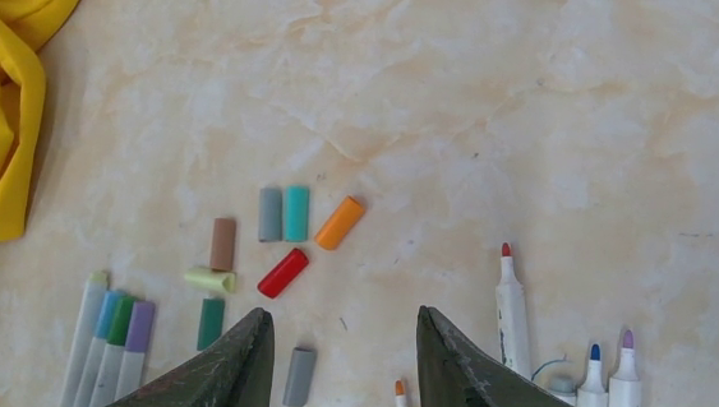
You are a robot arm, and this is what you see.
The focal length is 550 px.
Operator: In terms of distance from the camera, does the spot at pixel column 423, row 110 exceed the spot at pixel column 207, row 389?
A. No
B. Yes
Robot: B. Yes
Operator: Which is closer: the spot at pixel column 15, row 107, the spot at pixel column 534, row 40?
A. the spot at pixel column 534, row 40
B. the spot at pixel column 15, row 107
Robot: A. the spot at pixel column 534, row 40
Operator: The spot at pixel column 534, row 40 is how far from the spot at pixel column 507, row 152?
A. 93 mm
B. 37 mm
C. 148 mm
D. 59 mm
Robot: D. 59 mm
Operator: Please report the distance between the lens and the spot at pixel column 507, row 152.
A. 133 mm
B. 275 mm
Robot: B. 275 mm
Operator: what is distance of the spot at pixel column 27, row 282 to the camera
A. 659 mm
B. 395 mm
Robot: B. 395 mm
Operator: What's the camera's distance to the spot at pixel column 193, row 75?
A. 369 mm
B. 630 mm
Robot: A. 369 mm
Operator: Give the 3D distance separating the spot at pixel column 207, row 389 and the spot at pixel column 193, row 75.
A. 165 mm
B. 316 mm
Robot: B. 316 mm
